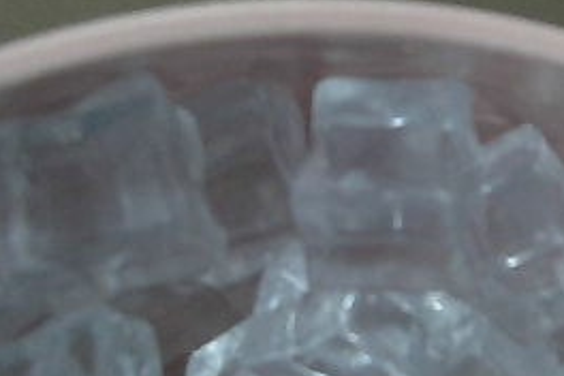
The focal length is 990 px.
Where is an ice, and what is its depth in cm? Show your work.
Location: (92, 184)
Endpoints: (3, 230), (201, 162)
Apparent span = √((201 - 3)² + (230 - 162)²) = 209 px
Physical span ≈ 2.6 cm
Distance from the camera = focal length × physical span / apparent span = 990 × 2.6 / 209 = 12.3 cm
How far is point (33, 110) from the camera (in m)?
0.115
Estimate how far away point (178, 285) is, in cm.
15.1
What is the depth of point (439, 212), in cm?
13.6
